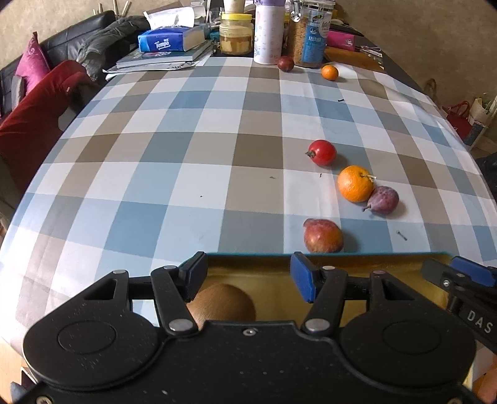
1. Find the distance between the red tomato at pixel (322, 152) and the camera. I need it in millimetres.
The red tomato at pixel (322, 152) sits about 266 millimetres away.
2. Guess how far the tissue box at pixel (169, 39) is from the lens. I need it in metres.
Its depth is about 0.455 metres.
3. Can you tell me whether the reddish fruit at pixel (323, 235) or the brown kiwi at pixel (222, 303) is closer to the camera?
I'd say the brown kiwi.
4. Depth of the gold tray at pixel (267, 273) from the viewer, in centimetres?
Somewhere near 20.1 centimetres.
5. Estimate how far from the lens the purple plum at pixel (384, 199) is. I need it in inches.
About 8.8 inches.
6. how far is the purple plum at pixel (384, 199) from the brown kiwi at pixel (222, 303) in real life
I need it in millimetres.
I'd say 196 millimetres.
